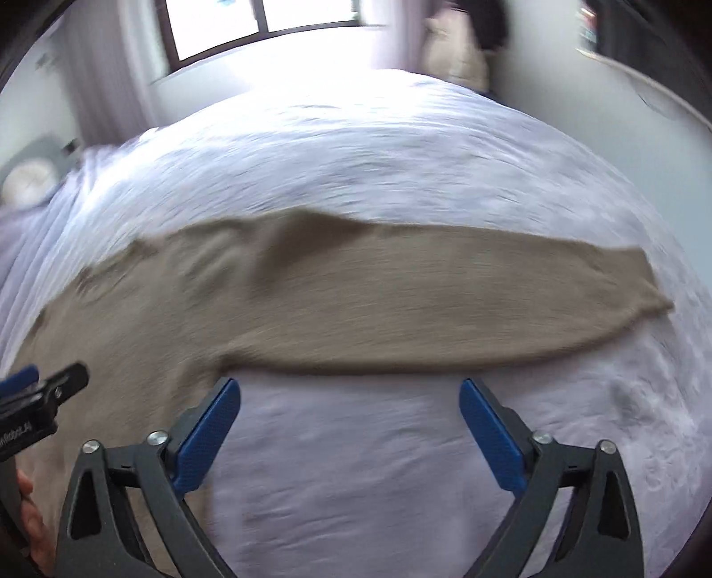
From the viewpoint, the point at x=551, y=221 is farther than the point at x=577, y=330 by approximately 6.3cm.
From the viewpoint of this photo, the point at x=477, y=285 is 18.0cm away.
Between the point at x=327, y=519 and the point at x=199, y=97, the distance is 195.9cm.
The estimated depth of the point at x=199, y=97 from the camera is 115.9cm.
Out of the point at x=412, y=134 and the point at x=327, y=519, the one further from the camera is the point at x=412, y=134.
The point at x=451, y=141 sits 32.3cm from the camera.
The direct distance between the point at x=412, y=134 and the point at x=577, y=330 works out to 34.4cm.
